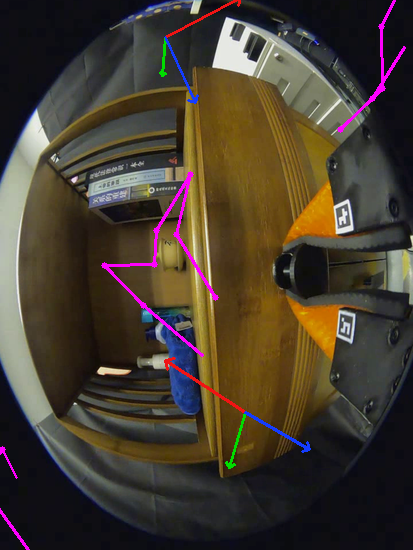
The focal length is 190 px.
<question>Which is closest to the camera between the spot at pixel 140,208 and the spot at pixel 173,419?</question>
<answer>The spot at pixel 173,419</answer>
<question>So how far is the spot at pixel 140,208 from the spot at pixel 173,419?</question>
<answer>0.490 meters</answer>
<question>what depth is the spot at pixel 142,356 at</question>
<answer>0.554 meters</answer>
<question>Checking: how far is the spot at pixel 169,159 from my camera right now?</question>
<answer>0.346 meters</answer>
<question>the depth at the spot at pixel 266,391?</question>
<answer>0.155 meters</answer>
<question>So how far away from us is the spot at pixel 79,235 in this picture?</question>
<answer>0.465 meters</answer>
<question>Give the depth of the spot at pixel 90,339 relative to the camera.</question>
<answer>0.490 meters</answer>
